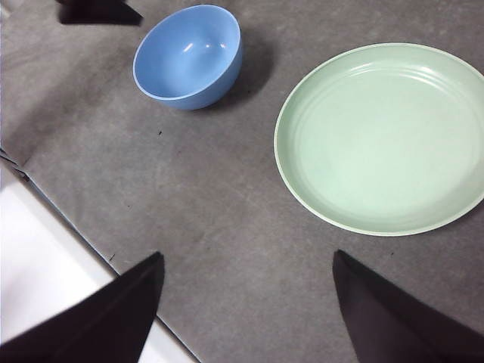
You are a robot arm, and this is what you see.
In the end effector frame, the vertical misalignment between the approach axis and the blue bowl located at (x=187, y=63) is 5 cm up.
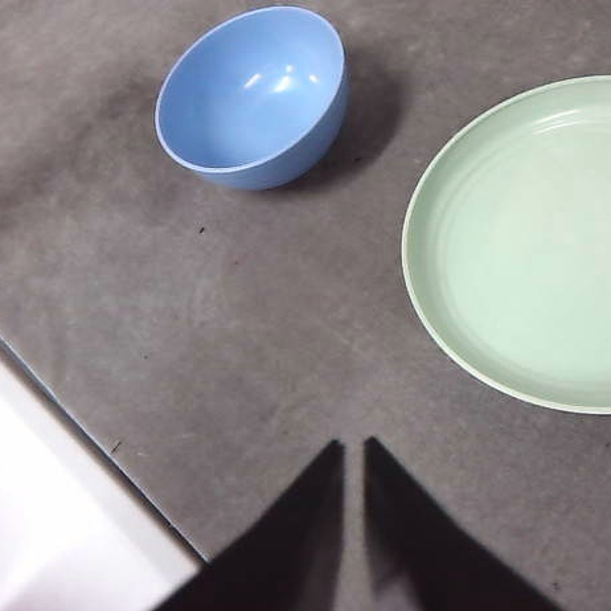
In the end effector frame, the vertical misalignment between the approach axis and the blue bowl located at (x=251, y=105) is 6 cm up.
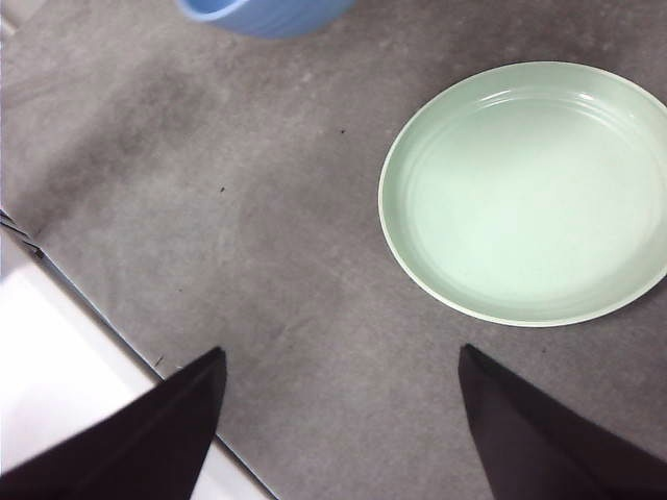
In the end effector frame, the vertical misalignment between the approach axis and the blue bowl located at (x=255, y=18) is 10 cm up.
